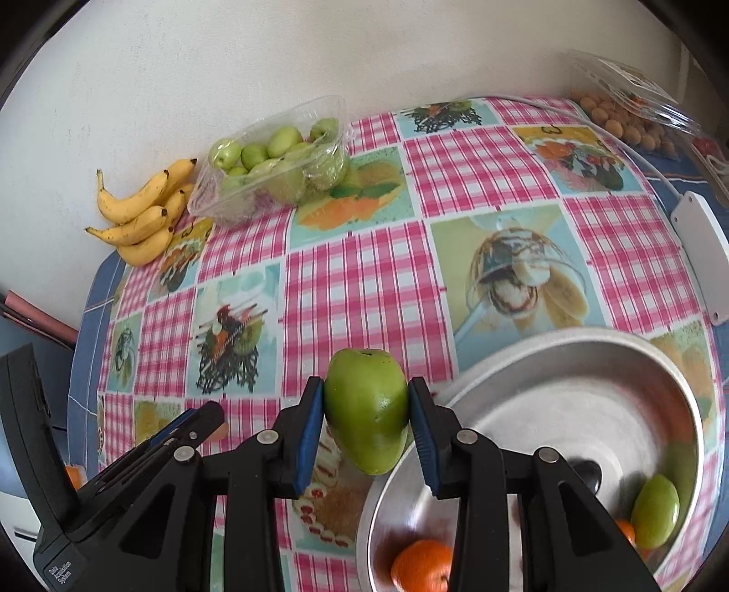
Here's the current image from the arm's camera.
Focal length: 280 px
[INFO] farther item, the point at (329, 76) vs the point at (464, 475): The point at (329, 76)
[INFO] the point at (330, 334) depth (from camera): 20.3 centimetres
[INFO] nearer the camera, the point at (219, 205) or the point at (434, 303): The point at (434, 303)
[INFO] the point at (329, 76) → the point at (434, 303) length: 29.8 centimetres
[INFO] depth to the point at (436, 164): 23.2 centimetres
[INFO] the point at (219, 205) ↔ the point at (464, 475) distance: 28.5 centimetres
[INFO] the point at (527, 418) → the point at (330, 334) length: 14.7 centimetres
